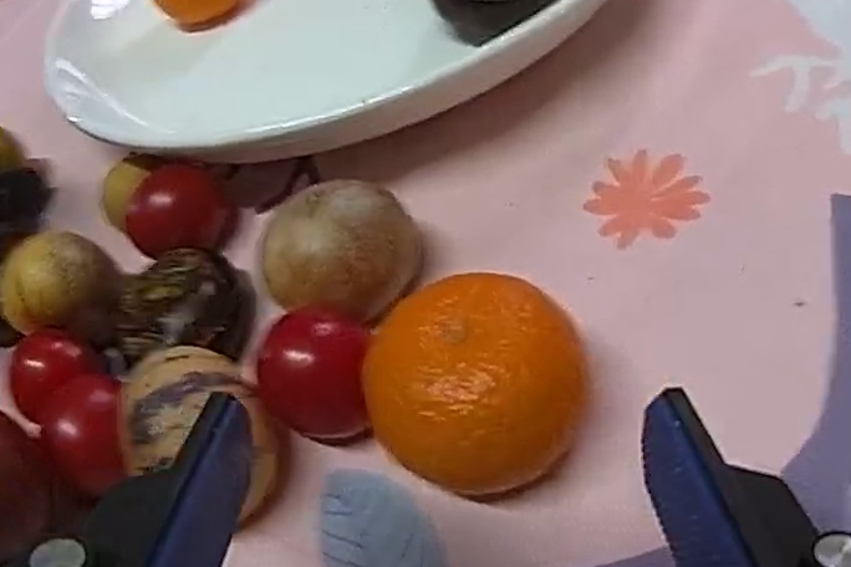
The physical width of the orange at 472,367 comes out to 0.045 meters.
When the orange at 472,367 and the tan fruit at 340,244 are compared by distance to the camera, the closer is the orange.
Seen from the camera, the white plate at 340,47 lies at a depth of 0.269 meters.
